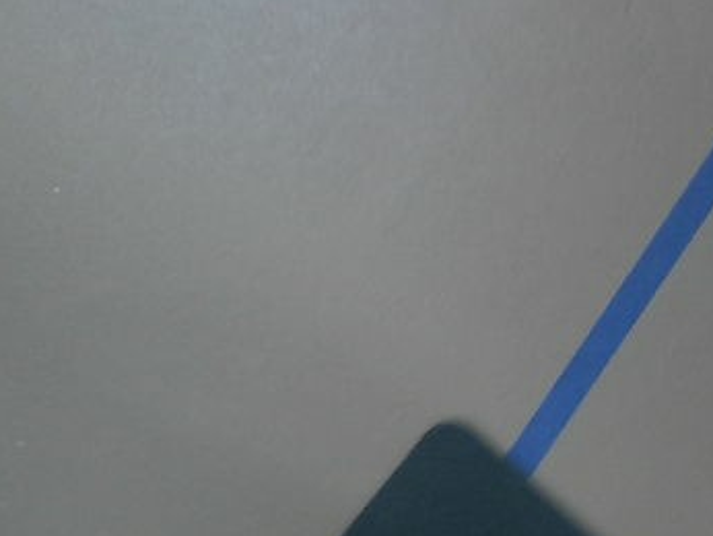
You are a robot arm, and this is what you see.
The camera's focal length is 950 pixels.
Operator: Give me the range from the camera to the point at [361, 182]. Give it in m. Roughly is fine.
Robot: Roughly 0.31 m from the viewpoint.
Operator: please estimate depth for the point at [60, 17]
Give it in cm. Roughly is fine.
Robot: It's roughly 34 cm from the lens.
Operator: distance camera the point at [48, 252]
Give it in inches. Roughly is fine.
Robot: It's about 13 in away.
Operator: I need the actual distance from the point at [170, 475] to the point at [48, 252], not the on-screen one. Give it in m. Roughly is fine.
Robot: The distance is about 0.09 m.
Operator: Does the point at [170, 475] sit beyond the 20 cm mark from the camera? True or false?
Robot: true
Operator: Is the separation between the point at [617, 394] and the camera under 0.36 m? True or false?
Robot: true
